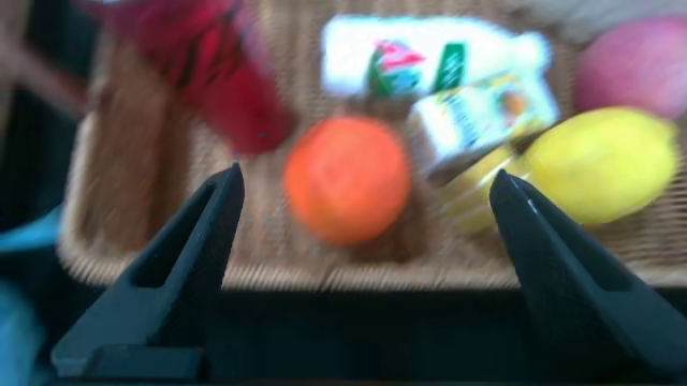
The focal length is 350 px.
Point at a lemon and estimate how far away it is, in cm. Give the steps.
Location: (604, 159)
Edges: (586, 113), (627, 214)
Span in pixels = √((627 - 586)² + (214 - 113)²) = 109 px
Physical span ≈ 6.1 cm
Depth = focal length · physical span / span in pixels = 350 · 6.1 / 109 = 19.6 cm
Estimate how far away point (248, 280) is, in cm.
16.9
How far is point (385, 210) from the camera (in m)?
0.178
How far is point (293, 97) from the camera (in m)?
0.262
